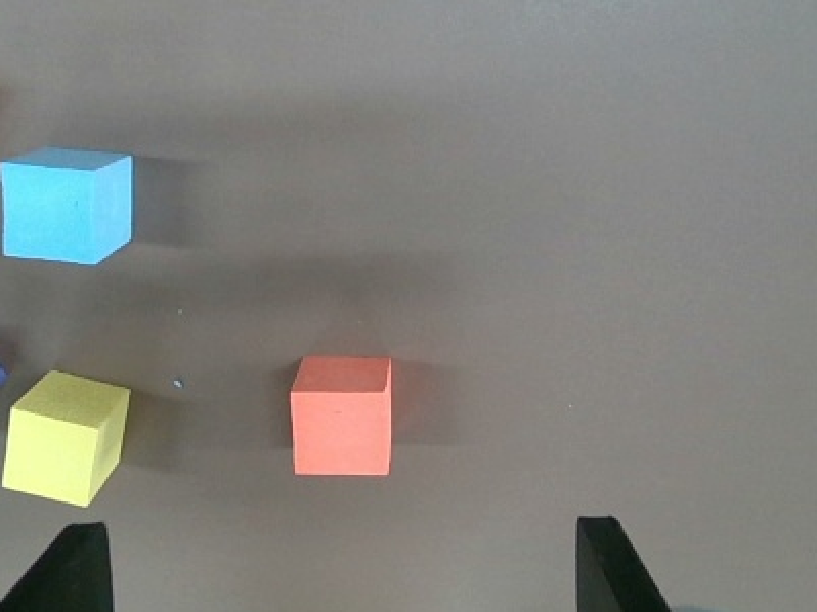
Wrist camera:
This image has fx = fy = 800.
For alignment with the yellow block at (66, 426), the direction of travel is left.
The left/right displacement of the light blue cube at (66, 195) relative to the tool tip is 186 mm left.
To be aimed dead at the light blue cube at (66, 195), I should move in my camera view up.
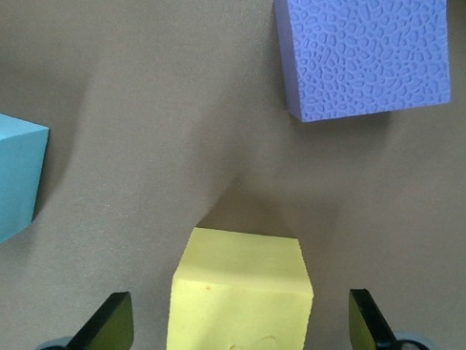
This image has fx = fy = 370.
For alignment with the light blue cube at (1, 147), the direction of travel is left.
The left/right displacement of the purple block at (361, 15) relative to the tool tip is 47 mm right.
To be aimed dead at the purple block at (361, 15), I should move in my camera view up.
